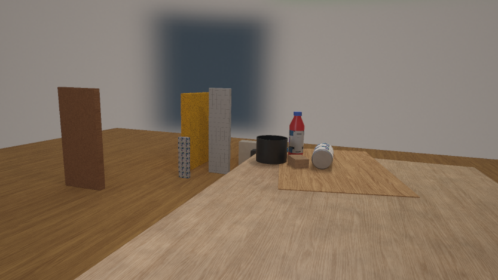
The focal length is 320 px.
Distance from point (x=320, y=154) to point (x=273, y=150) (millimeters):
150
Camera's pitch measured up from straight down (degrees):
80
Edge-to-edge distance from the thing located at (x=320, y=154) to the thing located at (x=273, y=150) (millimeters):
86
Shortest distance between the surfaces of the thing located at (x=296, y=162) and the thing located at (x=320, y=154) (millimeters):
7
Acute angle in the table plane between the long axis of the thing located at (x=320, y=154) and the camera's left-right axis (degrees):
75
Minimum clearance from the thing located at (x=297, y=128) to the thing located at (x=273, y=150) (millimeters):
48
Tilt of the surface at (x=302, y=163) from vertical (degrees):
0
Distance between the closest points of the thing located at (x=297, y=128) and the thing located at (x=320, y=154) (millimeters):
61
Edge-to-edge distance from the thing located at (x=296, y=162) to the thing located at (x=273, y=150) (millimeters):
10
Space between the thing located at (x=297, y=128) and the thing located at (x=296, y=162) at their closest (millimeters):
82
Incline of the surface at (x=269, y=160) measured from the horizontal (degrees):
90
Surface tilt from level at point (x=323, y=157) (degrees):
90
